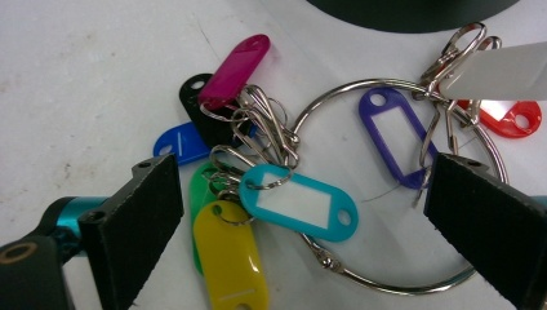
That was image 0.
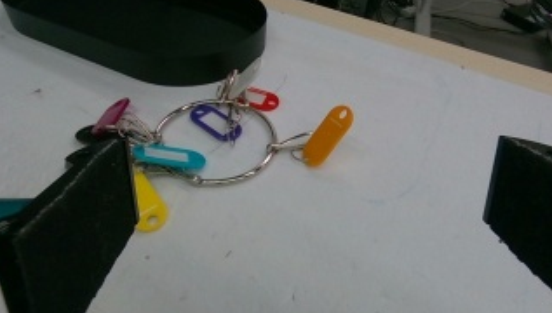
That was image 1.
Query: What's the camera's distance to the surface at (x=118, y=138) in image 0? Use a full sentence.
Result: The camera is separated from the surface at (x=118, y=138) in image 0 by 13.4cm.
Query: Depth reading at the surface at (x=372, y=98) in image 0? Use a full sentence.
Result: The picture puts the surface at (x=372, y=98) in image 0 at a depth of 12.7cm.
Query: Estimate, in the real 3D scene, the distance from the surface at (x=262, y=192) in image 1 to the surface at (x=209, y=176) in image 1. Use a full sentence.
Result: From the surface at (x=262, y=192) in image 1 to the surface at (x=209, y=176) in image 1 it is 3.7cm.
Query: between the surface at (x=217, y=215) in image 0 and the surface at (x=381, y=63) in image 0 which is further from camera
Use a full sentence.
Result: For the surface at (x=217, y=215) in image 0 versus the surface at (x=381, y=63) in image 0, the deeper object is the surface at (x=381, y=63) in image 0.
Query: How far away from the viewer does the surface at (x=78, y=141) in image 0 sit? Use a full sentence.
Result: The surface at (x=78, y=141) in image 0 sits 13.5cm from the camera.
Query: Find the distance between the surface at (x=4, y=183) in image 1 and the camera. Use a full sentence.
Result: Seen from the camera, the surface at (x=4, y=183) in image 1 lies at a depth of 24.1cm.
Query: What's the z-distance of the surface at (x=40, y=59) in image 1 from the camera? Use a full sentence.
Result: From where the picture was taken, the surface at (x=40, y=59) in image 1 is about 33.9cm away.
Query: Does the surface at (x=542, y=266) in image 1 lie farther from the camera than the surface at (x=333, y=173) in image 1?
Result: Nope
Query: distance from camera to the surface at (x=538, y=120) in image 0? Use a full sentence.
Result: The estimated depth of the surface at (x=538, y=120) in image 0 from the camera is 11.5cm.
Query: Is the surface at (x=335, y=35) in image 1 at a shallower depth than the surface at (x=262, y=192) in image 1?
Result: Nope
